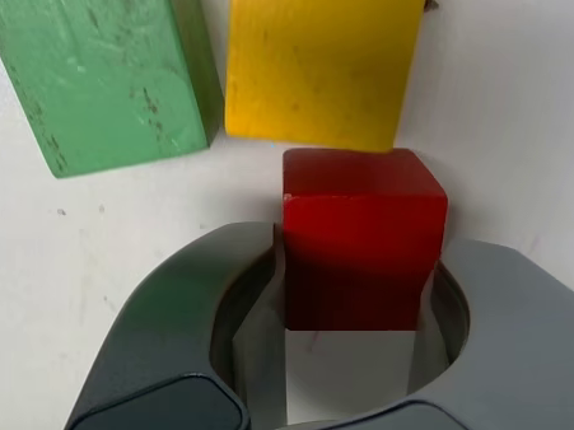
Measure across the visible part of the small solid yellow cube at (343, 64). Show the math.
Real size ≈ 4.0 cm
Edge pixels: (228, 59), (408, 68)
Apparent size = √((408 − 228)² + (68 − 59)²) = 180 px
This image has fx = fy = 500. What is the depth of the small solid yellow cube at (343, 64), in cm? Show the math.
Depth = focal length × real size / apparent size = 500 × 4.0 / 180 = 11.1 cm
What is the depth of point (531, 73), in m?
0.142
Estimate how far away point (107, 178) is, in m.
0.162
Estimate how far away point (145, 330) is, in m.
0.088
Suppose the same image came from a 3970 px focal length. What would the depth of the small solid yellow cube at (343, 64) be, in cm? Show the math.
Depth = focal length × real size / apparent size = 3970 × 4.0 / 180 = 88.2 cm
